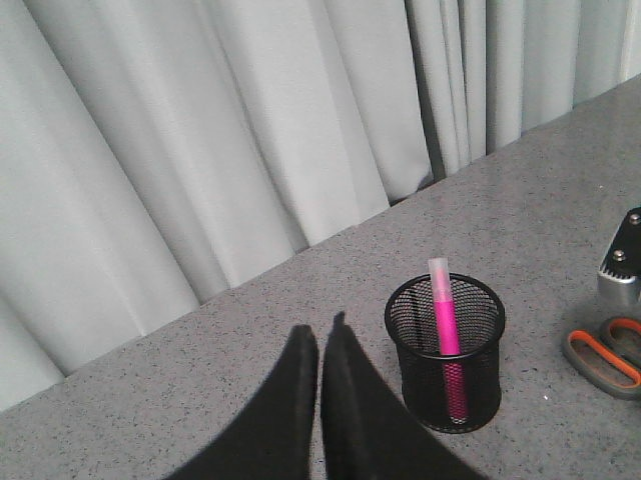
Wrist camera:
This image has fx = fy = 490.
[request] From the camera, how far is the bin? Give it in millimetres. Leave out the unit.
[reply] 372
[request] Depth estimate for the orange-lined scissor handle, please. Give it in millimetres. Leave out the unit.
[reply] 429
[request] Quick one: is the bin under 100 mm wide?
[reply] yep
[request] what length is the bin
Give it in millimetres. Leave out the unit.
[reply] 137
